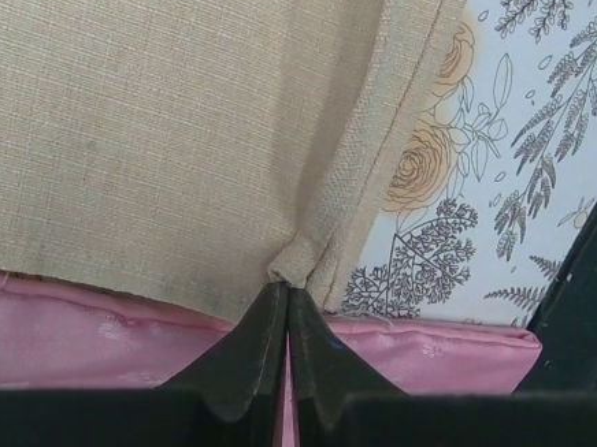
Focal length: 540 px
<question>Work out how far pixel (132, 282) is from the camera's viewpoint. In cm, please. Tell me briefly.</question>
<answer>Pixel (132, 282) lies at roughly 16.3 centimeters from the camera.</answer>
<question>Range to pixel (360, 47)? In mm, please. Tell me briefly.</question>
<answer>Seen from the camera, pixel (360, 47) lies at a depth of 166 millimeters.</answer>
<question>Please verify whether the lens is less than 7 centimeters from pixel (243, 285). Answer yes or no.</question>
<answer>No</answer>
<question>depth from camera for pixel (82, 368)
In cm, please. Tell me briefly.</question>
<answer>The estimated depth of pixel (82, 368) from the camera is 16.2 centimeters.</answer>
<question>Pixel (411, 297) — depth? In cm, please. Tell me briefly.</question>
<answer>The estimated depth of pixel (411, 297) from the camera is 23.1 centimeters.</answer>
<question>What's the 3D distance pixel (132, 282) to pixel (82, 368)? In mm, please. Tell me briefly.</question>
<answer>The distance separating pixel (132, 282) and pixel (82, 368) is roughly 31 millimeters.</answer>
